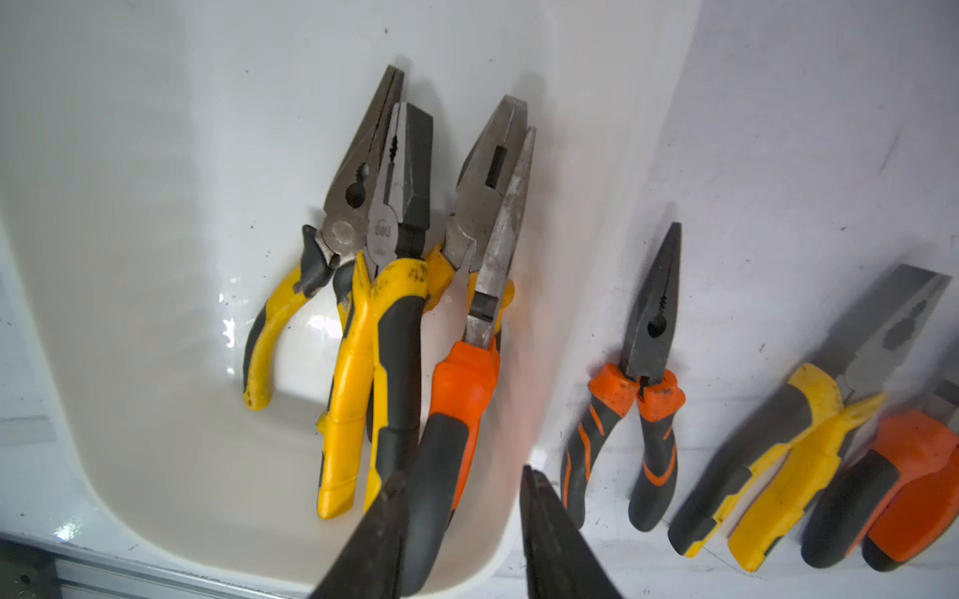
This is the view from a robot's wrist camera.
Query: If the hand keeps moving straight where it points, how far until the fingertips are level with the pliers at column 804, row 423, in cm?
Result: 5.7 cm
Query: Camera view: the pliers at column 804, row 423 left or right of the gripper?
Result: Right
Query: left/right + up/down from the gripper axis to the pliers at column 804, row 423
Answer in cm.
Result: Right: 16.1 cm / down: 3.2 cm
